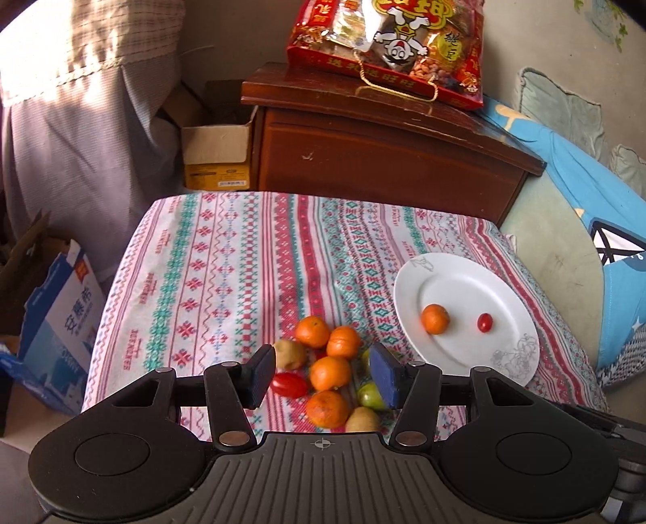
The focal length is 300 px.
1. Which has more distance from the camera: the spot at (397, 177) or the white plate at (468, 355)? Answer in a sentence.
Of the white plate at (468, 355) and the spot at (397, 177), the one with the larger depth is the spot at (397, 177).
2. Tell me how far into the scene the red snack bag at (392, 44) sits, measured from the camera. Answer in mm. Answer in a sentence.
In this image, the depth of the red snack bag at (392, 44) is roughly 413 mm.
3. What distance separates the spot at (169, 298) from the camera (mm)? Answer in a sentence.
Relative to the camera, the spot at (169, 298) sits at a depth of 266 mm.
